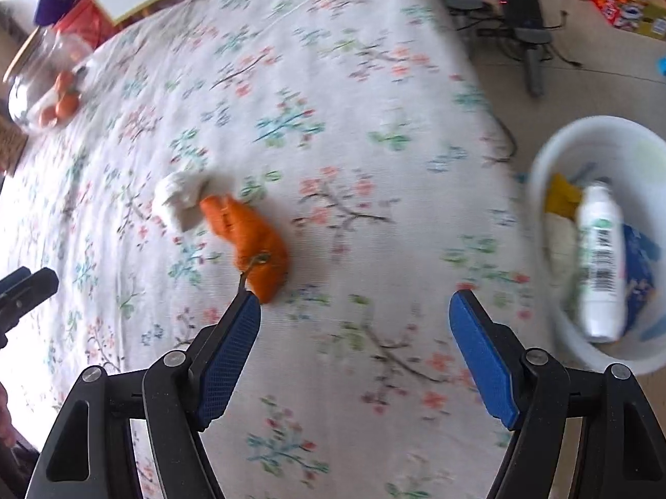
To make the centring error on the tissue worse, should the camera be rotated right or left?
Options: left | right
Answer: right
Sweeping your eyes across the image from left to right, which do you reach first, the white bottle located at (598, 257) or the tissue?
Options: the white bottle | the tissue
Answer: the tissue
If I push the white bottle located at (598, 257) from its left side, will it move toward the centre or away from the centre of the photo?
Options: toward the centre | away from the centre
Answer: away from the centre
